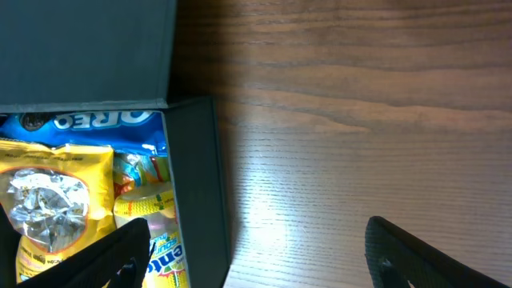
**Question:** If I widen the canvas only on the side where the yellow packet at pixel (x=56, y=180) lies relative to the gripper, do I extend the right or left edge?
**Answer:** Left

**Question:** Scanning this photo from top to bottom, which do you reach first, the blue wrapper at pixel (x=129, y=130) or the yellow packet at pixel (x=56, y=180)?
**Answer:** The blue wrapper

